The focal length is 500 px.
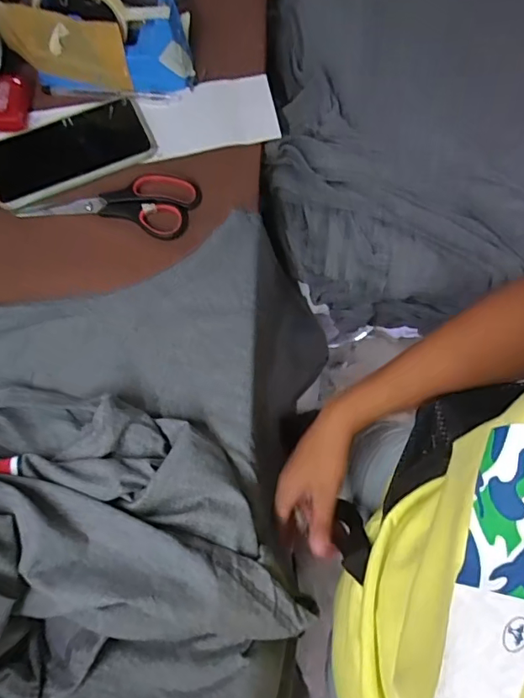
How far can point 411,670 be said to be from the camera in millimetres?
217

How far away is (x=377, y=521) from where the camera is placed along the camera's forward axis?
0.386 m

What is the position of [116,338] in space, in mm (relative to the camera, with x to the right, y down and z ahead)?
(-136, -9, 466)

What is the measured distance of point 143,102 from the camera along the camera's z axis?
54.6cm

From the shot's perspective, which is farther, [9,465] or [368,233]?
[368,233]

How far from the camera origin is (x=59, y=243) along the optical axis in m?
0.500

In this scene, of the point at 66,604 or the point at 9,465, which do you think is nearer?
the point at 66,604

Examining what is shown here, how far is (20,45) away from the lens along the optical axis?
51.1 cm

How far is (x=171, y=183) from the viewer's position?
0.514 meters

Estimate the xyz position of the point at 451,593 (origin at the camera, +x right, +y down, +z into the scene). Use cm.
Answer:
(8.1, 10.5, 21.4)

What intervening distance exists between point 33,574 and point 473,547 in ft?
0.994

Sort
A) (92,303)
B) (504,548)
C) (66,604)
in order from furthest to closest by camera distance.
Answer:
(92,303), (66,604), (504,548)

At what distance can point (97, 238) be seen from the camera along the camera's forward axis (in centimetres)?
50.1

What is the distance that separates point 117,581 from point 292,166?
0.447 meters

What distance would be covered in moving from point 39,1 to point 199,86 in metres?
0.164

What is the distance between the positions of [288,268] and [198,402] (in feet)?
0.913

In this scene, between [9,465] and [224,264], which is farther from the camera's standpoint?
[224,264]

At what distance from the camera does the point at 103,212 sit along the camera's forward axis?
20.05 inches

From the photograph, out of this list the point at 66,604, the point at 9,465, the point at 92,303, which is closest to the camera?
the point at 66,604

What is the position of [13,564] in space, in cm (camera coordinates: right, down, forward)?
(-18.4, 15.9, 35.7)

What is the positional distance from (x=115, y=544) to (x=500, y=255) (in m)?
0.467

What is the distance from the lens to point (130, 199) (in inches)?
20.04

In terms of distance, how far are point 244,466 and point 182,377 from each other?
0.324 ft
